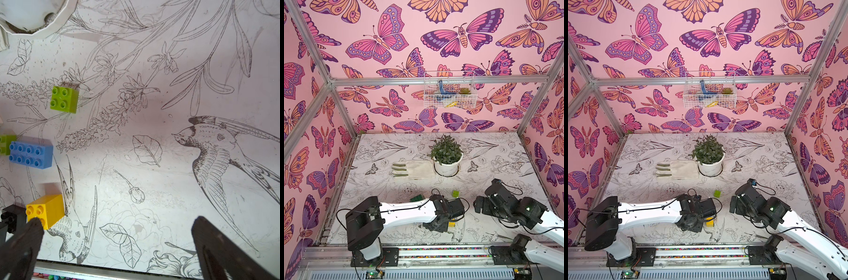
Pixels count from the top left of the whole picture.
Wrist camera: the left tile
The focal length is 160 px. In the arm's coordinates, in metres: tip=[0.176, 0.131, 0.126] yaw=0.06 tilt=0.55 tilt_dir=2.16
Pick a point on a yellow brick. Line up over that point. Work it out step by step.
Yellow brick: at (45, 209)
Where the gripper would land: (144, 178)
Offset right in the picture: about -0.126 m
Offset up in the picture: about -0.040 m
Picture right, in the arm's axes = (cos(yaw), sin(yaw)) = (cos(0.06), sin(0.06)) = (0.998, 0.060)
Picture up, in the arm's axes = (-sin(yaw), cos(yaw)) = (-0.060, 0.998)
Move = offset right * picture right + offset up * picture up = -0.126 * (0.998, 0.060) + (-0.040) * (-0.060, 0.998) = (-0.123, -0.047) m
Target = tip + move = (0.176, 0.131) + (-0.123, -0.047) = (0.053, 0.084) m
Distance to move = sqrt((-0.123)^2 + (-0.047)^2) = 0.132 m
Lined up to begin with (within 0.02 m)? 0.132 >= 0.02, so no
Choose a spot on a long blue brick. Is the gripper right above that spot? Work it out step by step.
Long blue brick: at (30, 152)
Where the gripper would land: (144, 178)
Offset right in the picture: about -0.164 m
Offset up in the picture: about 0.028 m
Picture right, in the arm's axes = (cos(yaw), sin(yaw)) = (cos(0.06), sin(0.06)) = (0.998, 0.060)
Picture up, in the arm's axes = (-sin(yaw), cos(yaw)) = (-0.060, 0.998)
Move = offset right * picture right + offset up * picture up = -0.164 * (0.998, 0.060) + 0.028 * (-0.060, 0.998) = (-0.165, 0.018) m
Target = tip + move = (0.176, 0.131) + (-0.165, 0.018) = (0.011, 0.149) m
Distance to move = sqrt((-0.165)^2 + 0.018^2) = 0.166 m
Lined up (within 0.02 m)? 0.166 >= 0.02, so no
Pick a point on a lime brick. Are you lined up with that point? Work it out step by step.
Lime brick: at (1, 143)
Where the gripper would land: (144, 178)
Offset right in the picture: about -0.225 m
Offset up in the picture: about 0.040 m
Picture right, in the arm's axes = (cos(yaw), sin(yaw)) = (cos(0.06), sin(0.06)) = (0.998, 0.060)
Picture up, in the arm's axes = (-sin(yaw), cos(yaw)) = (-0.060, 0.998)
Move = offset right * picture right + offset up * picture up = -0.225 * (0.998, 0.060) + 0.040 * (-0.060, 0.998) = (-0.227, 0.026) m
Target = tip + move = (0.176, 0.131) + (-0.227, 0.026) = (-0.051, 0.157) m
Distance to move = sqrt((-0.227)^2 + 0.026^2) = 0.228 m
Lined up (within 0.02 m)? 0.228 >= 0.02, so no
